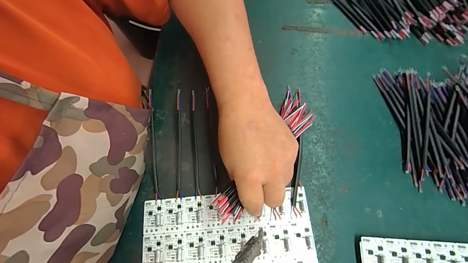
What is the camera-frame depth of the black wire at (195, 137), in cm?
28.3
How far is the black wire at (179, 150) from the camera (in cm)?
27.9
